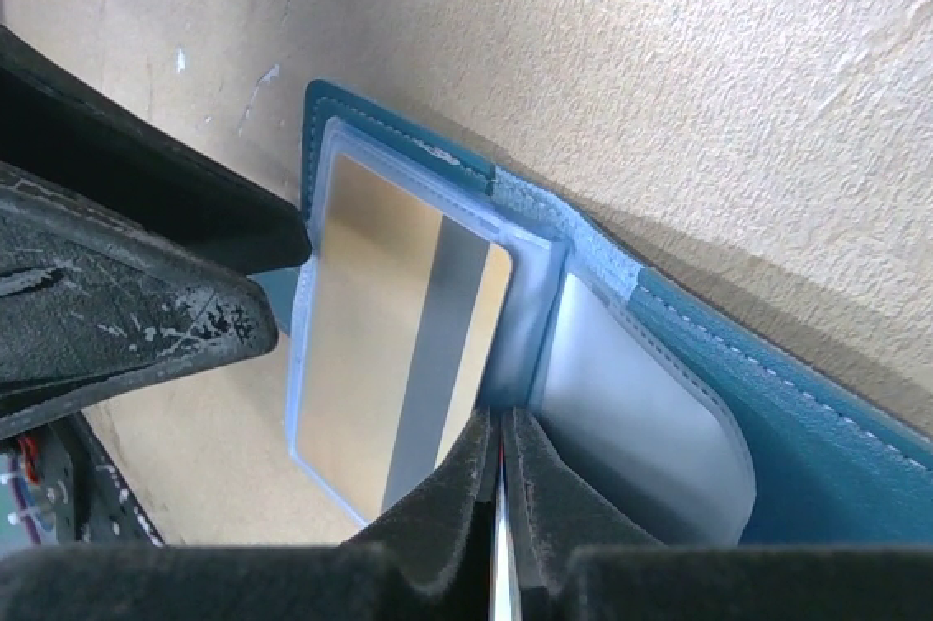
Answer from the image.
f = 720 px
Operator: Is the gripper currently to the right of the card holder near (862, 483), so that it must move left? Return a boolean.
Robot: false
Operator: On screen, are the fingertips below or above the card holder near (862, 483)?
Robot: above
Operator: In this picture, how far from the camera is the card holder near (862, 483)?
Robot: around 10.4 cm
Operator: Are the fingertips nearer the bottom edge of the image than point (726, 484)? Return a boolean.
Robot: false
